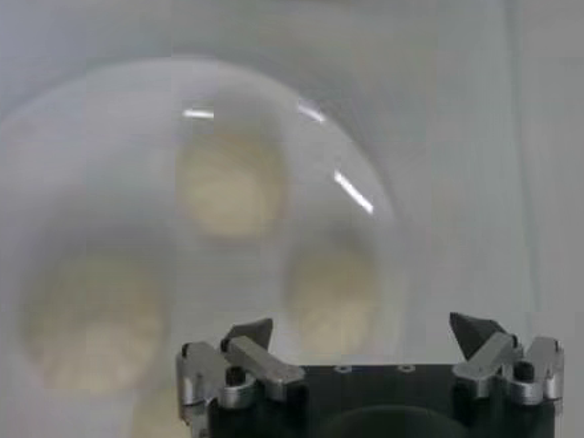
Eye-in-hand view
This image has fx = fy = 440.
Q1. What distance is the spot at <74, 182> from the camera at?
(A) 85 millimeters
(B) 196 millimeters
(C) 297 millimeters
(D) 129 millimeters
A1. C

Q2. What is the distance between the camera and the spot at <49, 236>?
(A) 290 millimeters
(B) 175 millimeters
(C) 106 millimeters
(D) 479 millimeters
A2. A

Q3. Range to the spot at <126, 13>?
(A) 334 millimeters
(B) 225 millimeters
A3. A

Q4. How far away from the viewer does the spot at <536, 25> sit?
(A) 469 millimeters
(B) 258 millimeters
A4. A

Q5. how about the spot at <443, 260>, is it farther than 700 millimeters from the camera
(A) No
(B) Yes
A5. A

Q6. Estimate how far from the lens the spot at <251, 158> is.
(A) 948 millimeters
(B) 346 millimeters
(C) 572 millimeters
A6. B

Q7. Estimate how far the spot at <49, 236> lies from the spot at <251, 158> in the physical scene.
(A) 312 millimeters
(B) 144 millimeters
A7. B

Q8. So how far away from us is the spot at <404, 222> in this picture?
(A) 838 millimeters
(B) 405 millimeters
(C) 196 millimeters
A8. B

